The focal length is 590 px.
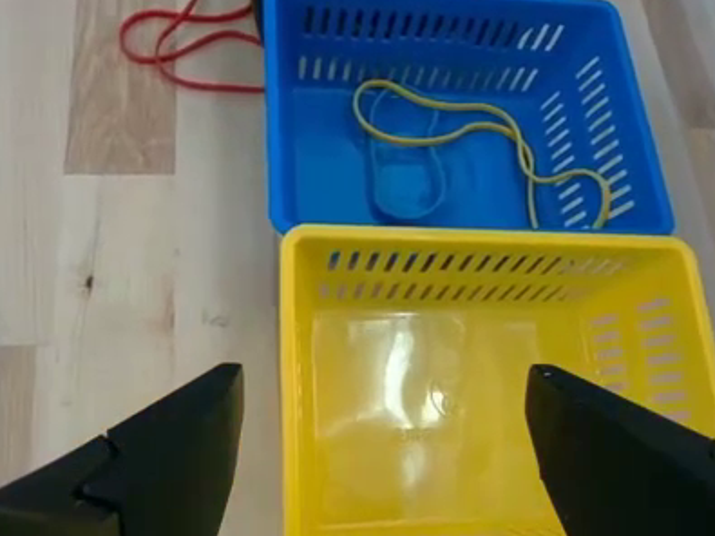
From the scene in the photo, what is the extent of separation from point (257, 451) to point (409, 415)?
0.062 metres

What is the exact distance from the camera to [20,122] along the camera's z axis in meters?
0.249

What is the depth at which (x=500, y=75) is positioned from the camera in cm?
29.0

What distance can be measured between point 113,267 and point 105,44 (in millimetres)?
111

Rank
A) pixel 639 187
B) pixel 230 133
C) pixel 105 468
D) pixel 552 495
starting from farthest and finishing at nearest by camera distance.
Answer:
1. pixel 230 133
2. pixel 639 187
3. pixel 552 495
4. pixel 105 468

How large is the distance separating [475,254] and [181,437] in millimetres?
154

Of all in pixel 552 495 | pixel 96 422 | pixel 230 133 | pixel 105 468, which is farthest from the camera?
pixel 230 133

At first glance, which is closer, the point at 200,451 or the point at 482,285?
the point at 200,451

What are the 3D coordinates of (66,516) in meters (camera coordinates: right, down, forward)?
(-0.028, 0.024, 0.054)

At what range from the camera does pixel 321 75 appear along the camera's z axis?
0.276 metres

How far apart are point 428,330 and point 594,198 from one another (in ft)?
0.305

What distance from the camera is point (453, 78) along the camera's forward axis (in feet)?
0.947

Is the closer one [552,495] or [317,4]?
[552,495]

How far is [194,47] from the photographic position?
0.279 m

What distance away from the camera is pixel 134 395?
22.0 cm

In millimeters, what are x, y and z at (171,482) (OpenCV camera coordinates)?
(-23, 27, 71)

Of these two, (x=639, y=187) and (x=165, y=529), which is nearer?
(x=165, y=529)

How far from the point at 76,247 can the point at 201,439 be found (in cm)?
18.3

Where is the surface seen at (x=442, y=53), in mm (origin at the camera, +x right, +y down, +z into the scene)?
(39, -98, 274)

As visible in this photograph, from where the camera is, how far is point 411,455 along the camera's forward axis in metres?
0.231

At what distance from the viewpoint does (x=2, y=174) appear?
239 millimetres

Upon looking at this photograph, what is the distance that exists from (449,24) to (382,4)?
3.3cm

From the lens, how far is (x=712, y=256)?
0.983 ft
